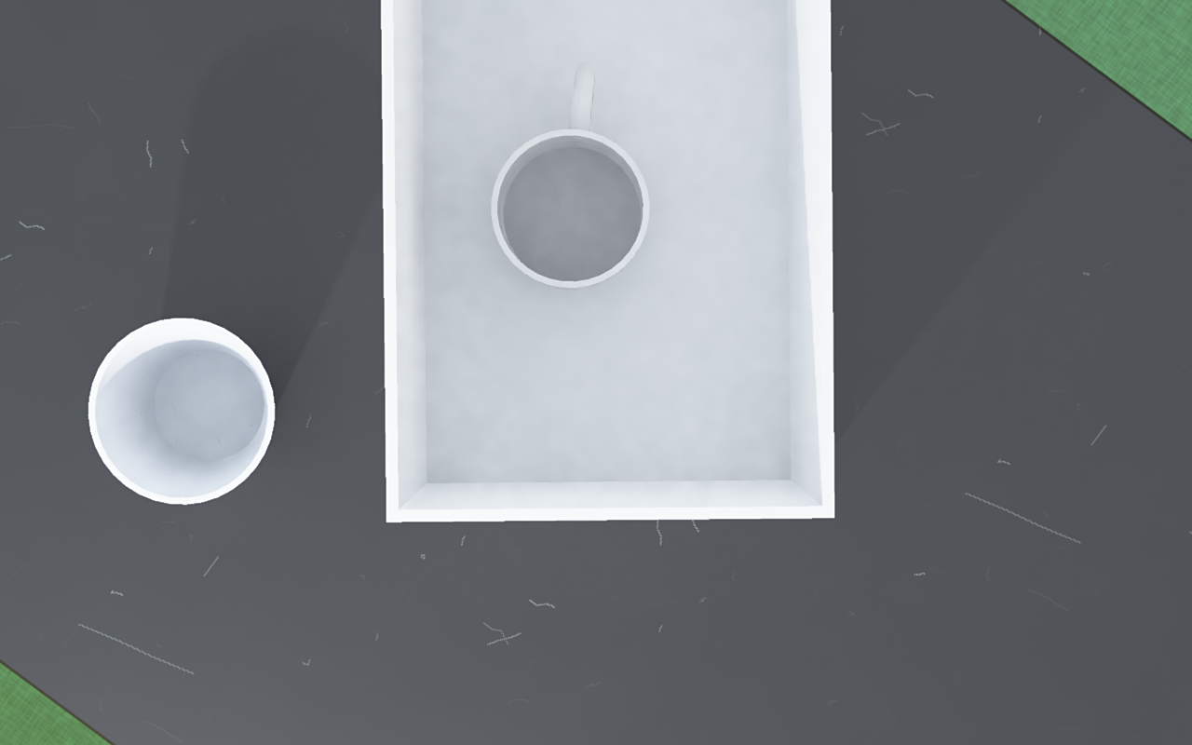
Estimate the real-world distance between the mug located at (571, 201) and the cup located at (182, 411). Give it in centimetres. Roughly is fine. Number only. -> 23
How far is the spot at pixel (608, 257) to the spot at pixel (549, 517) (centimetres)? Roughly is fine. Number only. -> 25
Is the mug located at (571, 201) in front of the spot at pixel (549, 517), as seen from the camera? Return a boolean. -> false
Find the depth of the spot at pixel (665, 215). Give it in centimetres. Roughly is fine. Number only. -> 152
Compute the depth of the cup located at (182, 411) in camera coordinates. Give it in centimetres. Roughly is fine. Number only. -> 152
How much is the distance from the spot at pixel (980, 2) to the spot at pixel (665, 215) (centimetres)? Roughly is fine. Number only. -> 20
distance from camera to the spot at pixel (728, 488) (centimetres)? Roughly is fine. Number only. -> 145
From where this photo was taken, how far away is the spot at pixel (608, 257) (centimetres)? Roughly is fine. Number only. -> 151
